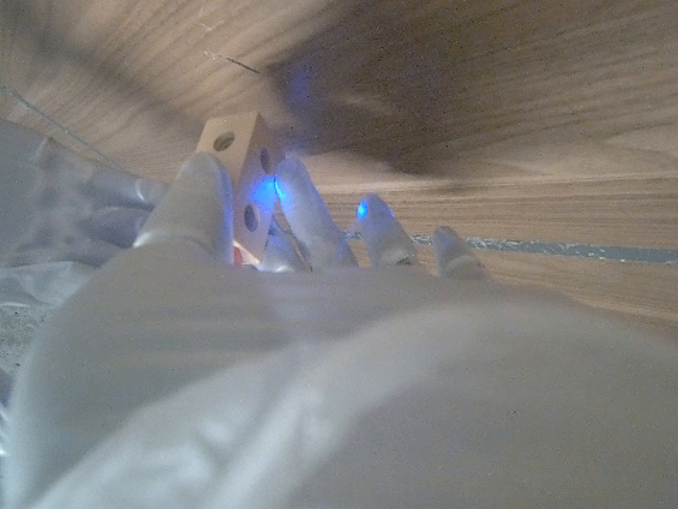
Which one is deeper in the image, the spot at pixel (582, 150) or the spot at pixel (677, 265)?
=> The spot at pixel (677, 265).
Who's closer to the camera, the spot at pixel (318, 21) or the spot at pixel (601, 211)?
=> The spot at pixel (318, 21).
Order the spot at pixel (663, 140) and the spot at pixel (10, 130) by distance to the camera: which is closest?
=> The spot at pixel (663, 140).
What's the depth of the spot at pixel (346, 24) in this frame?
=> 14.6 cm.
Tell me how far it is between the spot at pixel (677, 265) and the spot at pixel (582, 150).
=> 11.5 cm.
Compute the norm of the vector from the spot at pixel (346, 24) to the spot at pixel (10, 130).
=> 18.8 cm.
